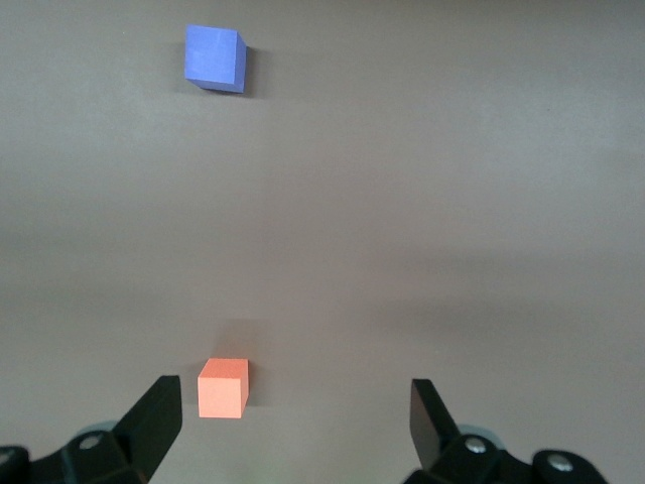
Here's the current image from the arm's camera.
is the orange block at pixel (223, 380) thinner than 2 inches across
No
